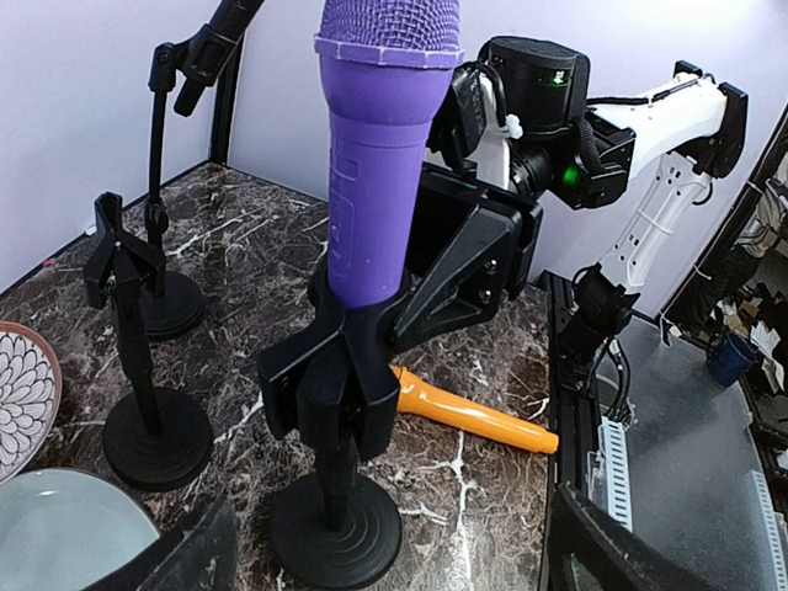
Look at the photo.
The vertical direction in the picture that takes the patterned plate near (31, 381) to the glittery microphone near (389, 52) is up.
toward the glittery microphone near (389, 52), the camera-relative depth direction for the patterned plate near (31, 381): closer
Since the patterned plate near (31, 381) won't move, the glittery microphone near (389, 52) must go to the left in the image to meet it.
